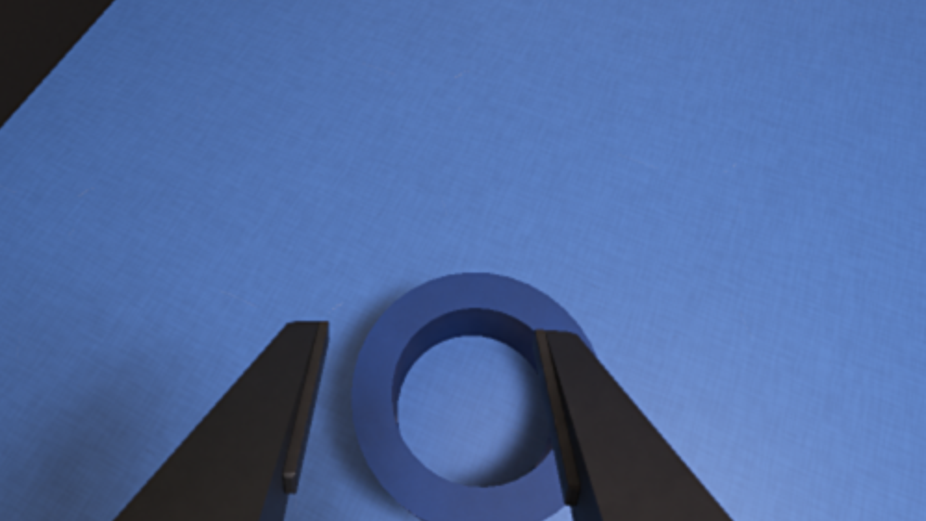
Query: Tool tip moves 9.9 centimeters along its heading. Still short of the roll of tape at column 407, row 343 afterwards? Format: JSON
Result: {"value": true}
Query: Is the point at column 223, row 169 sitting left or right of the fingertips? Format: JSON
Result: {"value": "left"}
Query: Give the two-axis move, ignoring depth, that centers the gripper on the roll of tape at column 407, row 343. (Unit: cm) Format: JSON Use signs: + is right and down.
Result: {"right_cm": -1, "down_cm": 11}
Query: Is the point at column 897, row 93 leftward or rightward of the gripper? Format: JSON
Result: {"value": "right"}
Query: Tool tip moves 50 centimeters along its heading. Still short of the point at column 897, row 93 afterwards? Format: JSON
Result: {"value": false}
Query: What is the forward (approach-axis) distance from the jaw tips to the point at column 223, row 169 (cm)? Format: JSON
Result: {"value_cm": 26}
